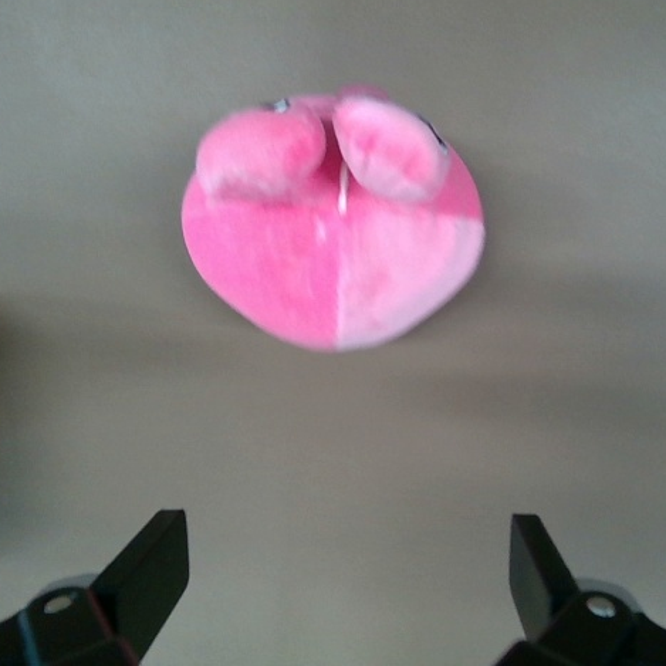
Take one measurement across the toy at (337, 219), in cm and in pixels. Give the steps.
Actual size ≈ 17.6 cm
Edges: (192, 260), (474, 182)
Apparent size = √((474 - 192)² + (260 - 182)²) = 293 px
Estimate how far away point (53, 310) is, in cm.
43.5
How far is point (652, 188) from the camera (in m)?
0.41
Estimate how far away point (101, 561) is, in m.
0.50
